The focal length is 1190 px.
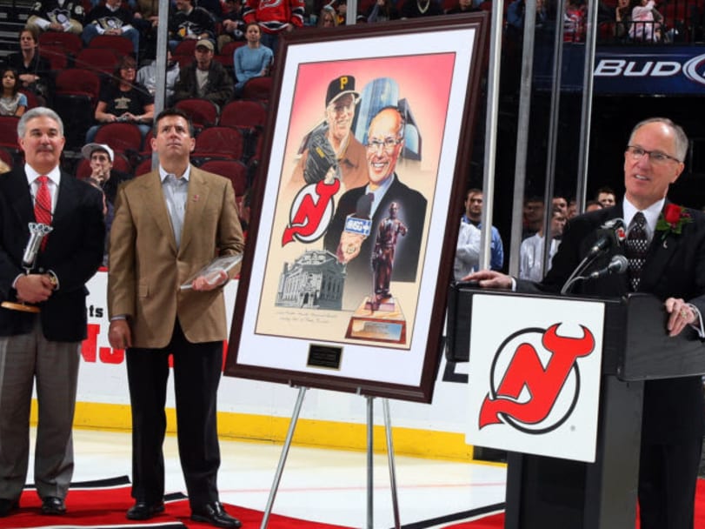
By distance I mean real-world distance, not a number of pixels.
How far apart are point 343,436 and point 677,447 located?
3.59 metres

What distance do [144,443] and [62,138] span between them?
47.3 inches

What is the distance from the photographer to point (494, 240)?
587 cm

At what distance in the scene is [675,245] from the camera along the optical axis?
279 cm

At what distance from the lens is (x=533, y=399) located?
2428mm

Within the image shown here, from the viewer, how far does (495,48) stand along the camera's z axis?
5.06 metres

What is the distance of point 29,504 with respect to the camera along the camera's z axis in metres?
4.58

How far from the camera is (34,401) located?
6658mm

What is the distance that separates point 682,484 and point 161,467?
219cm

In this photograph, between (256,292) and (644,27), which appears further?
(644,27)

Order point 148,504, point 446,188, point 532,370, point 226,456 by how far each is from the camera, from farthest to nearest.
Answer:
point 226,456 > point 148,504 > point 446,188 > point 532,370

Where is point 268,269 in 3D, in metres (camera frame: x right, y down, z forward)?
(-0.25, 0.01, 3.59)

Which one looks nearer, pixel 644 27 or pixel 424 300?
pixel 424 300

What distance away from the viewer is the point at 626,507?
2.51 metres

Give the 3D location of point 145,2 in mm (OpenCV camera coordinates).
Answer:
(-1175, -1489, 6805)

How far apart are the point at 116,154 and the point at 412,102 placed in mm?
3791

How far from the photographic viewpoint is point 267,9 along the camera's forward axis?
7.06 m

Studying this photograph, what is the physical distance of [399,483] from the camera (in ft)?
17.8

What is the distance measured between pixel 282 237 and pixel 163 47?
3.44 meters

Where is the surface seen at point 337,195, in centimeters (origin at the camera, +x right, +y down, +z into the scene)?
(-4, -20, 346)

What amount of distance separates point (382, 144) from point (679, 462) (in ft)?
3.96

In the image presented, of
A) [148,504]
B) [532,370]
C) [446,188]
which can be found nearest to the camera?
[532,370]
